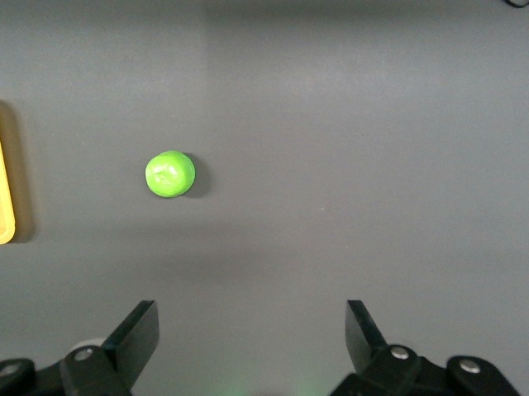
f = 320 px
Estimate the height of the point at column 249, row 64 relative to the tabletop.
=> 0.0 centimeters
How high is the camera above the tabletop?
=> 56.0 centimeters
